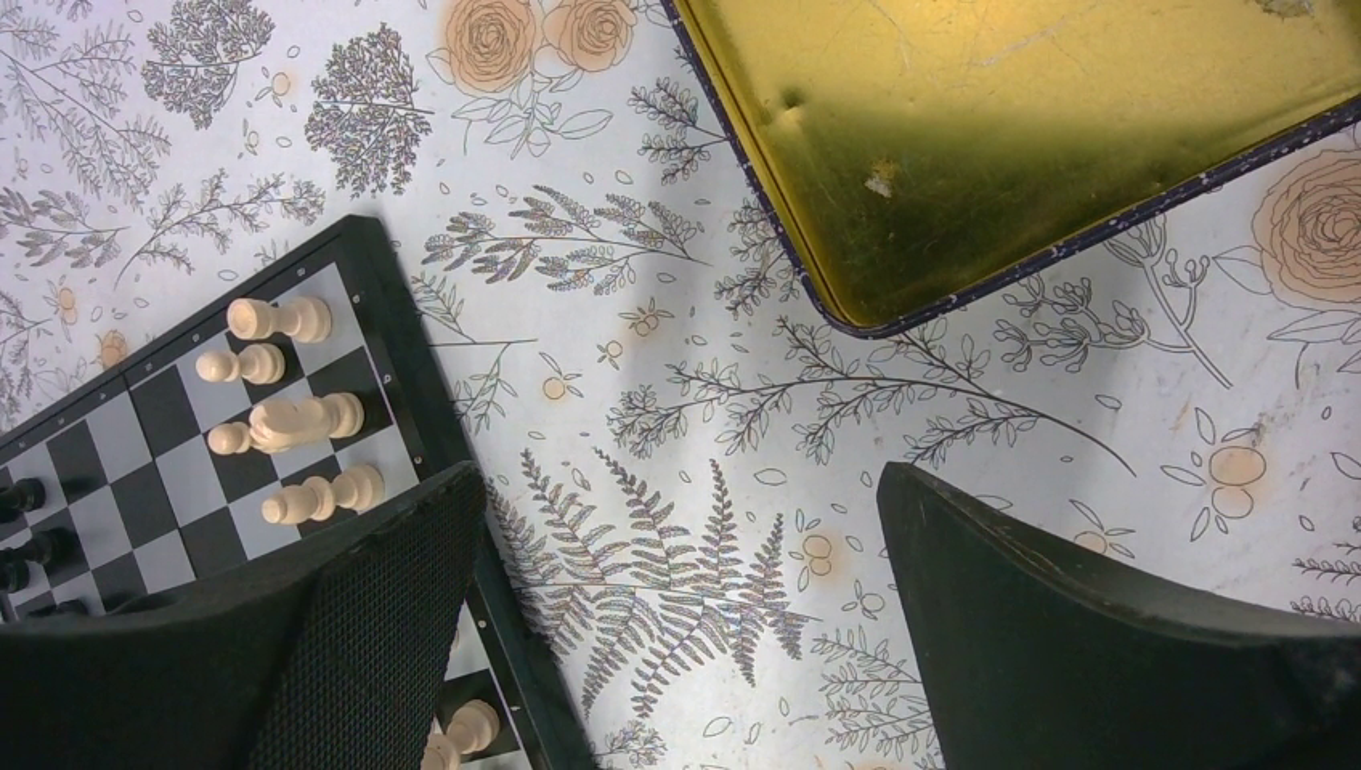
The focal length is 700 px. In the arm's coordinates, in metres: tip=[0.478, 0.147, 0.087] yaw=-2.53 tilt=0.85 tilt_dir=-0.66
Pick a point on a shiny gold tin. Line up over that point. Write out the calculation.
Shiny gold tin: pixel (971, 132)
Going straight down, the gripper lands at: (766, 432)
Offset right in the picture ≈ 0.061 m
Offset up in the picture ≈ 0.088 m
Picture right, in the arm's axes = (cos(yaw), sin(yaw)) = (cos(-2.53), sin(-2.53)) = (-0.819, -0.574)
Picture up, in the arm's axes = (-sin(yaw), cos(yaw)) = (0.574, -0.819)
Move = offset right * picture right + offset up * picture up = 0.061 * (-0.819, -0.574) + 0.088 * (0.574, -0.819) = (0.001, -0.107) m
New position = tip + move = (0.478, 0.147) + (0.001, -0.107) = (0.479, 0.040) m
Length of the move = sqrt(0.001^2 + (-0.107)^2) = 0.107 m
Lined up before moving (within 0.02 m)? 0.107 >= 0.02, so no
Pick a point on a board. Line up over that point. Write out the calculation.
Board: pixel (153, 498)
Going straight down, the gripper lands at: (766, 432)
Offset right in the picture ≈ -0.266 m
Offset up in the picture ≈ -0.037 m
Picture right, in the arm's axes = (cos(yaw), sin(yaw)) = (cos(-2.53), sin(-2.53)) = (-0.819, -0.574)
Picture up, in the arm's axes = (-sin(yaw), cos(yaw)) = (0.574, -0.819)
Move = offset right * picture right + offset up * picture up = -0.266 * (-0.819, -0.574) + (-0.037) * (0.574, -0.819) = (0.197, 0.183) m
New position = tip + move = (0.478, 0.147) + (0.197, 0.183) = (0.675, 0.330) m
Length of the move = sqrt(0.197^2 + 0.183^2) = 0.269 m
Lined up before moving (within 0.02 m)? 0.269 >= 0.02, so no
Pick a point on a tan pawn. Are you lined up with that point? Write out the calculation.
Tan pawn: pixel (299, 316)
Going straight down, the gripper lands at: (766, 432)
Offset right in the picture ≈ -0.165 m
Offset up in the picture ≈ 0.039 m
Picture right, in the arm's axes = (cos(yaw), sin(yaw)) = (cos(-2.53), sin(-2.53)) = (-0.819, -0.574)
Picture up, in the arm's axes = (-sin(yaw), cos(yaw)) = (0.574, -0.819)
Move = offset right * picture right + offset up * picture up = -0.165 * (-0.819, -0.574) + 0.039 * (0.574, -0.819) = (0.158, 0.063) m
New position = tip + move = (0.478, 0.147) + (0.158, 0.063) = (0.636, 0.210) m
Length of the move = sqrt(0.158^2 + 0.063^2) = 0.170 m
Lined up (within 0.02 m)? 0.170 >= 0.02, so no
